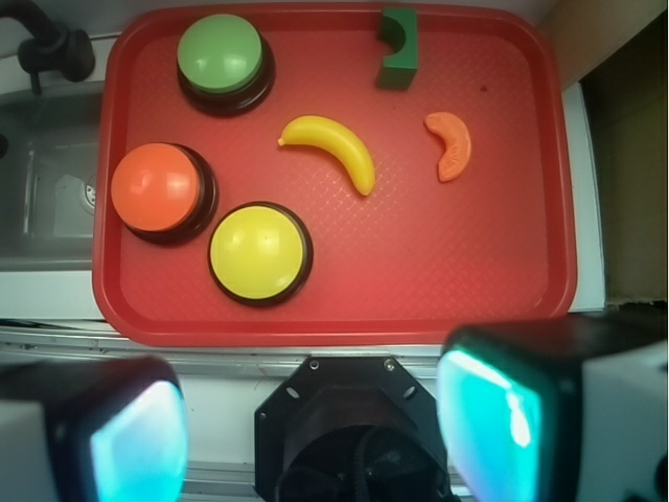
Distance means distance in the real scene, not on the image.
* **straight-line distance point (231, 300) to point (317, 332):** 7.7 centimetres
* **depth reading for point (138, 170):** 26.1 centimetres
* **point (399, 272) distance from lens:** 29.0 centimetres
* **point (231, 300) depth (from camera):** 29.0 centimetres
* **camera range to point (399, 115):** 30.0 centimetres
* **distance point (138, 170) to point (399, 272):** 22.4 centimetres
